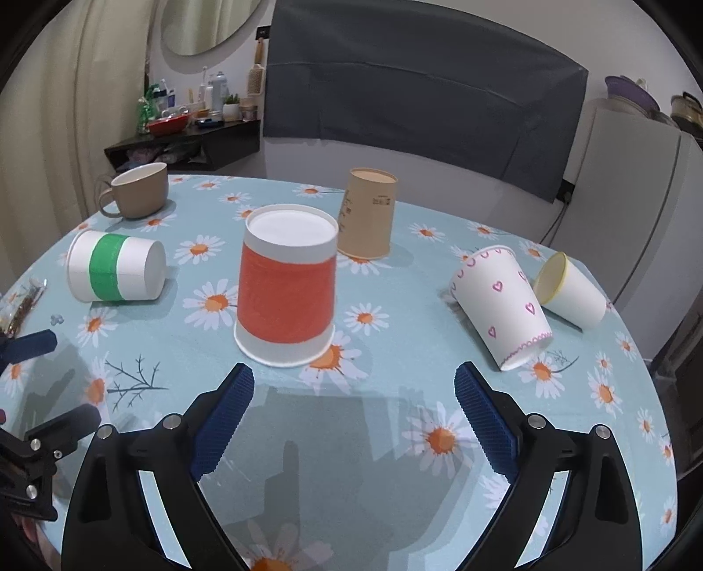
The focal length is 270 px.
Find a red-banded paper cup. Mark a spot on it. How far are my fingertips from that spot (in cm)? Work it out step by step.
Where the fingertips would meet: at (352, 366), depth: about 12.9 cm
Red-banded paper cup: at (284, 326), depth: about 15.9 cm
Forward = object depth - fingertip depth = 15.9 - 12.9 = 3.0 cm
Right of the fingertips: about -4.1 cm
Down from the fingertips: about -1.6 cm
Straight-line distance = sqrt(forward^2 + right^2 + down^2) = sqrt(3.0^2 + (-4.1)^2 + (-1.6)^2) = 5.3 cm
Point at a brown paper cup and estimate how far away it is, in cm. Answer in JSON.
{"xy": [367, 209], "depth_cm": 26.3}
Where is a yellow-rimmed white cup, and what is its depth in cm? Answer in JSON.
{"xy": [562, 290], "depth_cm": 22.8}
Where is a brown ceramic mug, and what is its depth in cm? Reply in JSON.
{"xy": [140, 191], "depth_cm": 28.4}
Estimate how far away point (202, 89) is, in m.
0.739
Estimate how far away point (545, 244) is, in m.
0.897
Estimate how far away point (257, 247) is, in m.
0.132
